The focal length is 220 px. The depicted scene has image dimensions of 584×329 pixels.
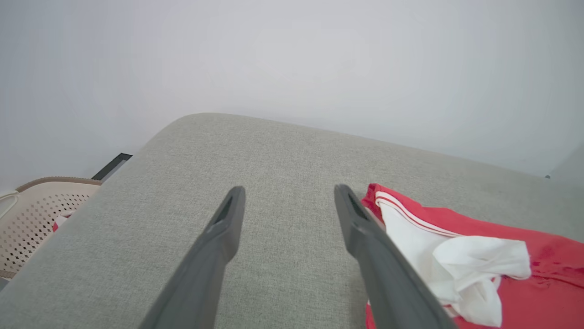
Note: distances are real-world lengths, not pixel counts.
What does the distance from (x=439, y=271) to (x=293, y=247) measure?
0.144 meters

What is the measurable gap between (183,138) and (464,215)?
0.423 metres

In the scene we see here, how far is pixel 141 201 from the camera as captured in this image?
262 millimetres

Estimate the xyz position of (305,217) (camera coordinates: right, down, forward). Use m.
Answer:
(0.020, 0.074, 0.266)

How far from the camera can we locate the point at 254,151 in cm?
35.1

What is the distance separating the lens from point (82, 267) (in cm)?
20.0

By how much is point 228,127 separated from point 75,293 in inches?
11.37

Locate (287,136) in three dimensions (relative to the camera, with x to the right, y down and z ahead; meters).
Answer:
(-0.003, -0.033, 0.391)

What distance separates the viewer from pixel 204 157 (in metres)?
0.329

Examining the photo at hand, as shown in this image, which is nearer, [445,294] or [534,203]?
[445,294]

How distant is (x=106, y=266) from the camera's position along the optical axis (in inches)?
7.96

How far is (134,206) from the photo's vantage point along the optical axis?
25.5 cm

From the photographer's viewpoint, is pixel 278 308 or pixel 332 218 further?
pixel 332 218

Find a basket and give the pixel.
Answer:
(40, 214)

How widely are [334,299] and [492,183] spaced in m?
0.339

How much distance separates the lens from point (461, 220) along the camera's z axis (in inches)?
10.71

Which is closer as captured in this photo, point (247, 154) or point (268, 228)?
point (268, 228)

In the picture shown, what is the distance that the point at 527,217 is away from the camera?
0.966ft
